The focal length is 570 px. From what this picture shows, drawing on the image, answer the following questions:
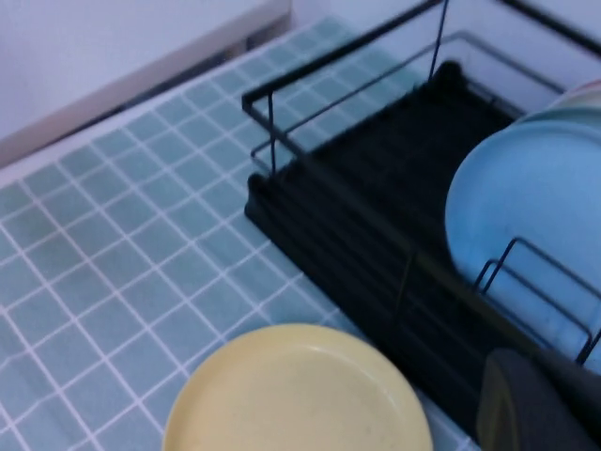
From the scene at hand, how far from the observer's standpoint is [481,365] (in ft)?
1.470

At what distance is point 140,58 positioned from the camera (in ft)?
2.238

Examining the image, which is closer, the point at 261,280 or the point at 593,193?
the point at 593,193

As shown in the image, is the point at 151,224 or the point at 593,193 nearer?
the point at 593,193

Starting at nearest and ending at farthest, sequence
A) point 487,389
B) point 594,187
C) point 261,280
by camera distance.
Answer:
point 487,389 < point 594,187 < point 261,280

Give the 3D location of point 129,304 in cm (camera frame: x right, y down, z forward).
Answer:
(-14.2, 6.3, 49.4)

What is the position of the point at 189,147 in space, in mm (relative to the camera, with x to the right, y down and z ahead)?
(-114, -93, 620)

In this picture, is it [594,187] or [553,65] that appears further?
[553,65]

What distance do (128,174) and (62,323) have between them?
0.179 metres

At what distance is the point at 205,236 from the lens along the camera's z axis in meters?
0.543

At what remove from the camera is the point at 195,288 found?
1.658ft

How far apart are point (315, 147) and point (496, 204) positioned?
0.832ft

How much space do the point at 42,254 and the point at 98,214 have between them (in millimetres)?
63

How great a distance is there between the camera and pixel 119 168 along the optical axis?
59.8 centimetres

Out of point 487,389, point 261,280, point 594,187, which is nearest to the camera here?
point 487,389

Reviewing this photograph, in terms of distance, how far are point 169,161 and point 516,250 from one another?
1.192 feet

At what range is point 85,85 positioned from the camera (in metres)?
0.653

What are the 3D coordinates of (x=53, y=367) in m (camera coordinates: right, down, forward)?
(-0.192, 0.108, 0.457)

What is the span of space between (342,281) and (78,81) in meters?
0.387

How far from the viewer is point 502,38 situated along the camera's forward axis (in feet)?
1.981

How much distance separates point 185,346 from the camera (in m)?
0.470

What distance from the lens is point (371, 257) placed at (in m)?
0.511

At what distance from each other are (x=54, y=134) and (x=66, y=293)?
0.235m
